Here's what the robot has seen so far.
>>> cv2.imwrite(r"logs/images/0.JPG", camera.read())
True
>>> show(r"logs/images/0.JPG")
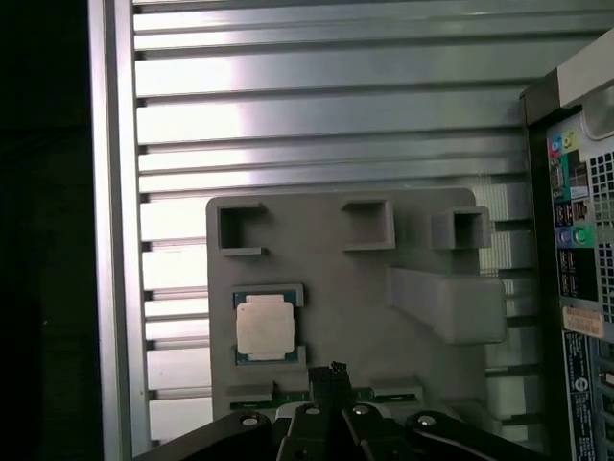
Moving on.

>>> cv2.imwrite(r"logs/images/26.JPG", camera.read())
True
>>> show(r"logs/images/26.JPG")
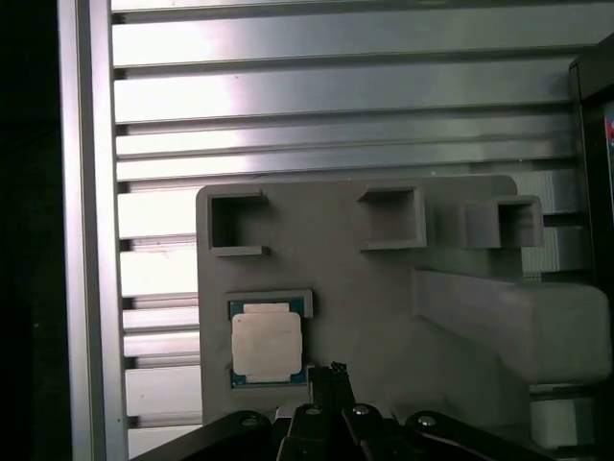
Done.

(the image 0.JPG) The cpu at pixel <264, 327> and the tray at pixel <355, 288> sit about 0.077 m from each other.
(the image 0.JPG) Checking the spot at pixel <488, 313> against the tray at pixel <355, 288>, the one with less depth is the spot at pixel <488, 313>.
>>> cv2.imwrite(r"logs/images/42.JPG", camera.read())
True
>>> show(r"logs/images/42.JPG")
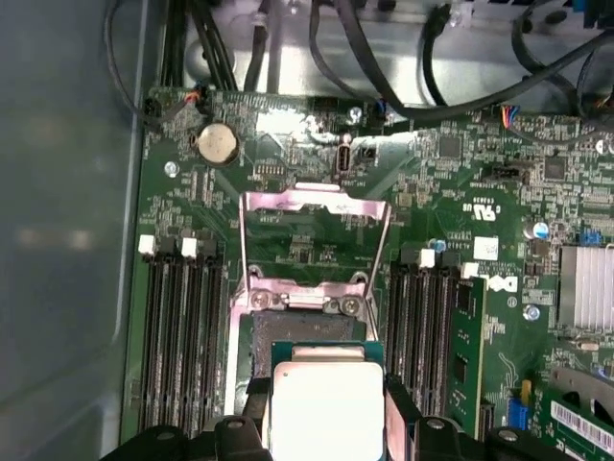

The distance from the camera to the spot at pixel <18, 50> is 0.113 m.
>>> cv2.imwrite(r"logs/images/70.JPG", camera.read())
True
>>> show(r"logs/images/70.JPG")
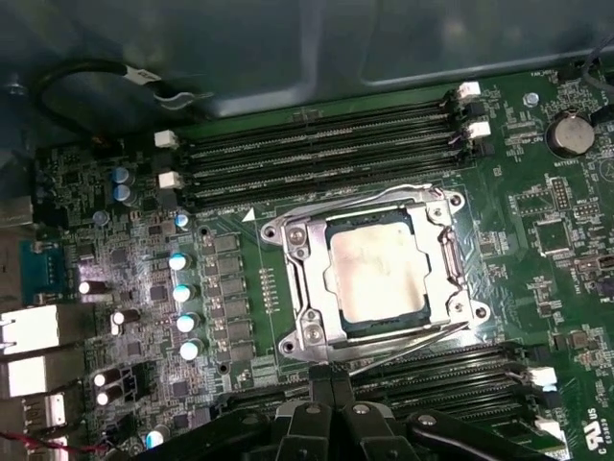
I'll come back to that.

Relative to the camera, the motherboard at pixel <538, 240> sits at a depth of 0.189 m.
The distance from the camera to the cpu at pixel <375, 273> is 0.178 m.
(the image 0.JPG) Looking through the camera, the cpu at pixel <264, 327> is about 0.286 m away.
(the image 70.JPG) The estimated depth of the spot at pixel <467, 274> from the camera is 0.186 m.
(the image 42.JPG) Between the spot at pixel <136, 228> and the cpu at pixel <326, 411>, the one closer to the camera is the cpu at pixel <326, 411>.
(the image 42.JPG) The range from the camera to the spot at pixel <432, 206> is 0.202 m.
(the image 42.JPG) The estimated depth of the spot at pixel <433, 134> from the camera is 0.203 m.
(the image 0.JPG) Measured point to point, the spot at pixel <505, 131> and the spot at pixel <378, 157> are 0.111 m apart.
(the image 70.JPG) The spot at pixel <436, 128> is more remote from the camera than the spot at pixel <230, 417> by 0.085 m.
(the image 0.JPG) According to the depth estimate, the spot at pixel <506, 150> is 0.318 m from the camera.
